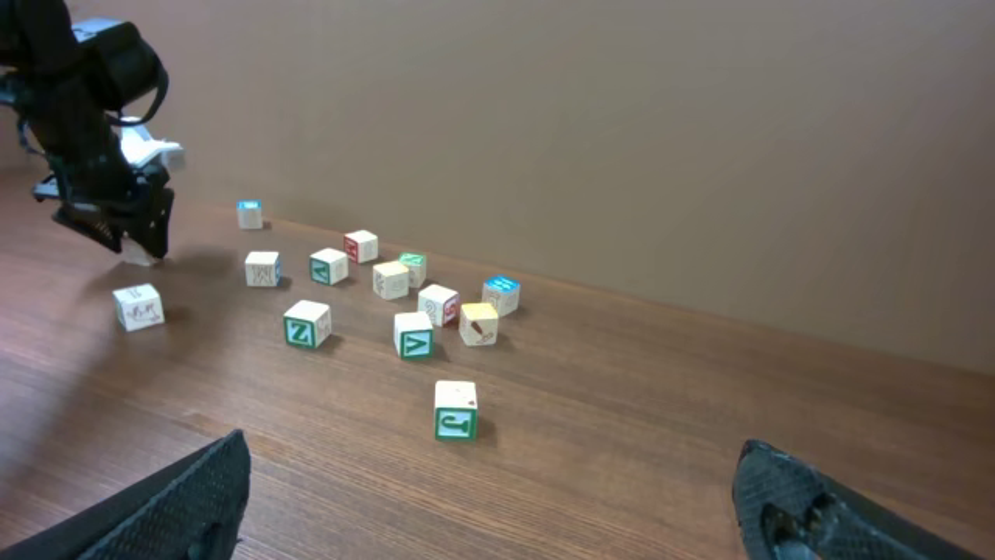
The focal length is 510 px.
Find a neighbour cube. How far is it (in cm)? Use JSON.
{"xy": [308, 316], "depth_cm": 44.2}
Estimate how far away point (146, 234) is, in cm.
51.2
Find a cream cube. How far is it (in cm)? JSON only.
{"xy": [437, 297], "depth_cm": 50.0}
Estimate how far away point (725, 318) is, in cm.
59.3
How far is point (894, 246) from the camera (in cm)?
51.5
